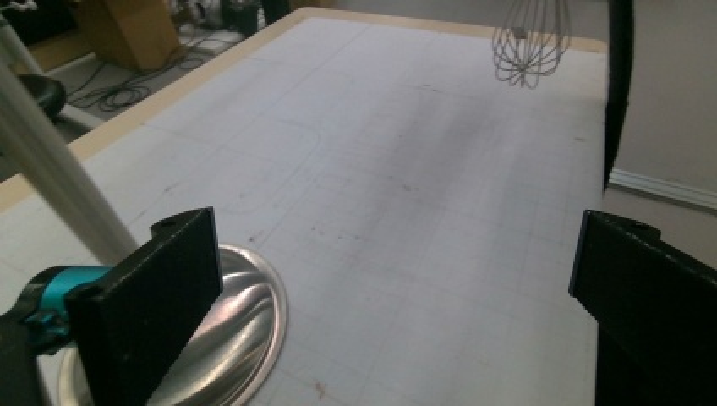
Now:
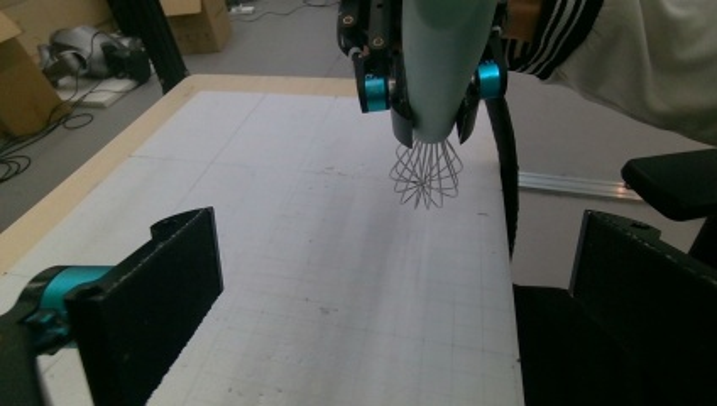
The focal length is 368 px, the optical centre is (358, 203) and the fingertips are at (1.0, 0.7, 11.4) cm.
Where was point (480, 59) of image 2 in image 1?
out of view
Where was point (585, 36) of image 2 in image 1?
out of view
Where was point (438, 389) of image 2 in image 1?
[510, 264]
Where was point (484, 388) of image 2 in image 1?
[557, 272]
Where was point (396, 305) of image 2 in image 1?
[477, 195]
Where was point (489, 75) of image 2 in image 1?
out of view
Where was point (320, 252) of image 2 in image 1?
[408, 145]
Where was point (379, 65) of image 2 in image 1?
out of view
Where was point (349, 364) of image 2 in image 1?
[424, 230]
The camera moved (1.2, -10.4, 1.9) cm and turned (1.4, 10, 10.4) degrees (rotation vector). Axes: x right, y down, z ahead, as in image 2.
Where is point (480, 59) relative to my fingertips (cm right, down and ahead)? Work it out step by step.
Same point in image 1: out of view, so can't triangulate
Depth: about 11.1 cm
Right of the camera = (x - centre x) * depth / focal length = (480 - 358) * 11.1 / 368 = 3.7 cm
Down from the camera = (y - centre y) * depth / focal length = (59 - 203) * 11.1 / 368 = -4.3 cm
Offset = (right, down, depth) - fingertips = (3.7, -4.3, 11.1) - (1.0, 0.7, 11.4) = (2.7, -5.0, -0.3) cm
Is that point where the fingertips would close? no
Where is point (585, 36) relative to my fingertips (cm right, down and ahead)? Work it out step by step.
Same point in image 1: out of view, so can't triangulate
Depth: about 27.9 cm
Right of the camera: about 17.4 cm
Down from the camera: about -12.8 cm
Offset = (right, down, depth) - fingertips = (17.4, -12.8, 27.9) - (1.0, 0.7, 11.4) = (16.4, -13.5, 16.5) cm
Is that point where the fingertips would close? no
